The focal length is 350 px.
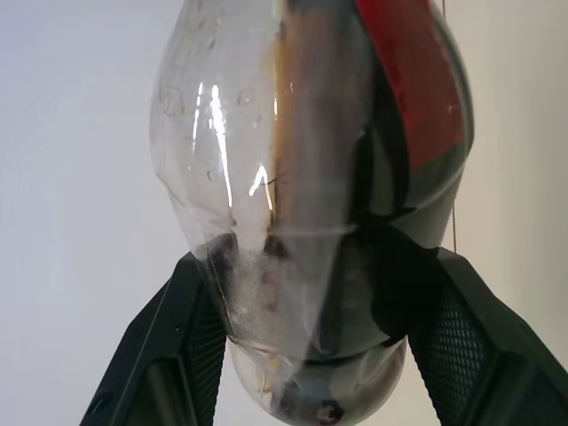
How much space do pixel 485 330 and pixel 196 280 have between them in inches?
2.21

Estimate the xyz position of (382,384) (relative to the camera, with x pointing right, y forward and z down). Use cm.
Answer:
(2.5, 8.9, 4.4)

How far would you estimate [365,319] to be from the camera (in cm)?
7.3

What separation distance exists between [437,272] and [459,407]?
26 mm

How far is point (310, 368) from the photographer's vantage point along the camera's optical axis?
0.077 metres

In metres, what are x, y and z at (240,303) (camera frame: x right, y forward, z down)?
(-0.009, 0.071, 0.018)

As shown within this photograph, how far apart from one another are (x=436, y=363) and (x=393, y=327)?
0.035ft

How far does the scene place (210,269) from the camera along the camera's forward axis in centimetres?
7.2

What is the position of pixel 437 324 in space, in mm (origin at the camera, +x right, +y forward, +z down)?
(32, 73, 23)

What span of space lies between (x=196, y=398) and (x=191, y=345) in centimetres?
1.1

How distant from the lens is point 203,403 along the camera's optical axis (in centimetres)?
6.8

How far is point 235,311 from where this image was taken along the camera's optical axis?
7.3 centimetres

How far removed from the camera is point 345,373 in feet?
0.257

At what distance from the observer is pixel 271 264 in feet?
0.218

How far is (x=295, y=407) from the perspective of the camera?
0.084 m

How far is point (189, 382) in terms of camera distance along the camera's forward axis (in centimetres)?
6.3
